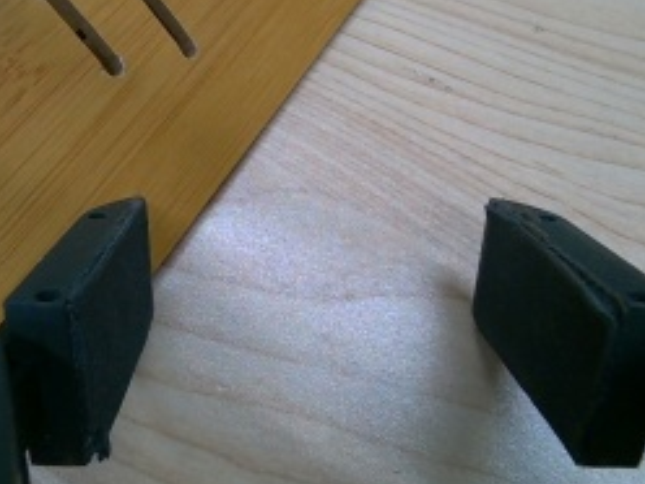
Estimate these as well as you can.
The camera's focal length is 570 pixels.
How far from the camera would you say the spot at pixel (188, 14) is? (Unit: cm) 11.0
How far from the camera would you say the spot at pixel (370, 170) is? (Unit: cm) 12.2
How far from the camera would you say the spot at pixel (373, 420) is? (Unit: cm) 9.8
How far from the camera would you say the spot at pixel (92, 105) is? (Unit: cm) 8.7
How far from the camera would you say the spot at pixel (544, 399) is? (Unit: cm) 7.8
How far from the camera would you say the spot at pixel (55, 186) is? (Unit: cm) 8.3
